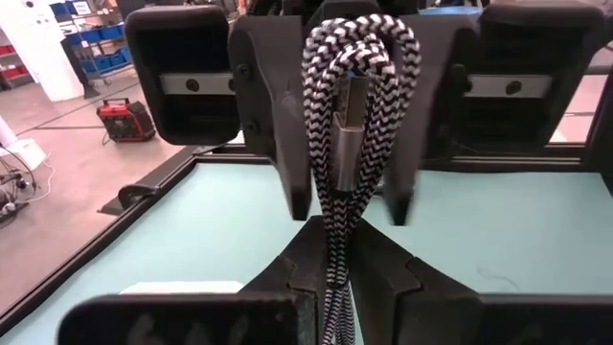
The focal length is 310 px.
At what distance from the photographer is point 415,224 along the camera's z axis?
495mm

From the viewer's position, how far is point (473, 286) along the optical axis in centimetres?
38.6

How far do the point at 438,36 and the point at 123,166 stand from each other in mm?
3534

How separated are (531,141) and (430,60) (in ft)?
0.21

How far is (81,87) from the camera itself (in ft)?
16.80

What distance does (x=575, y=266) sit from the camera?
0.39m

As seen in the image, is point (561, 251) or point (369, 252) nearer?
point (369, 252)

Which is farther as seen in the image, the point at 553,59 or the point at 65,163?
the point at 65,163

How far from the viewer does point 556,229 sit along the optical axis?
0.45 m

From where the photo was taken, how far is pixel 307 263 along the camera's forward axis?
0.07 meters

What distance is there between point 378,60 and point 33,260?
9.166ft

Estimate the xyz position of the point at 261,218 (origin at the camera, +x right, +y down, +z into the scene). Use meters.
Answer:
(-0.082, 0.074, 0.541)

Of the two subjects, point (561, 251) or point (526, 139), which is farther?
point (561, 251)

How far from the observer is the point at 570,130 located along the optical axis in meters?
0.58

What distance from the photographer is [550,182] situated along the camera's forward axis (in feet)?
1.78

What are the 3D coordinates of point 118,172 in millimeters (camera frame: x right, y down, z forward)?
(-1848, -23, 2981)

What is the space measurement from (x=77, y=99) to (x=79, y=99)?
0.04 metres
